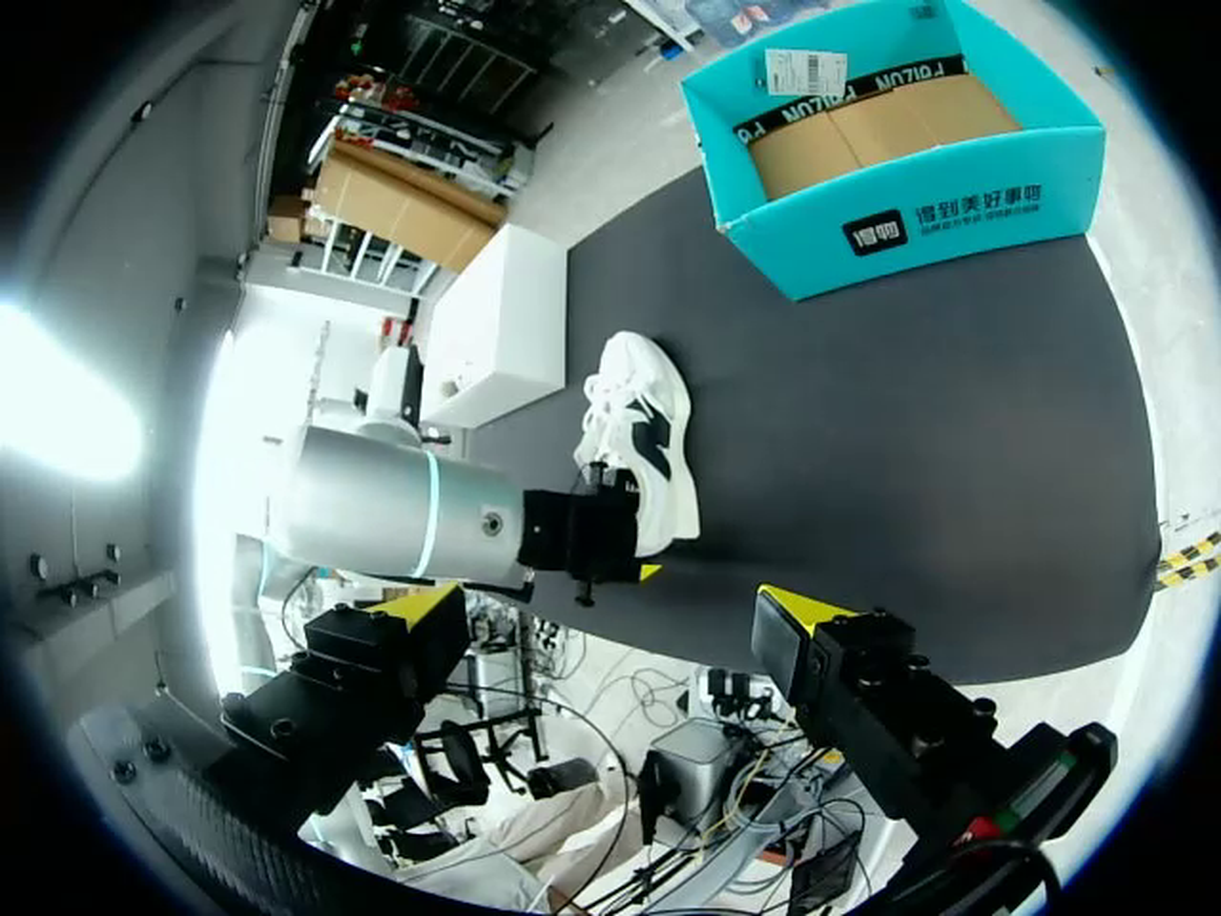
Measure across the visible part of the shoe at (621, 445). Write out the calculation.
True size: about 13.0 cm
Edges: (576, 448), (684, 441)
Apparent size = sqrt((684 - 576)^2 + (448 - 441)^2) = 108 px
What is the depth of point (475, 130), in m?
2.647
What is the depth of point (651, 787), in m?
0.864
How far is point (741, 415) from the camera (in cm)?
44.0
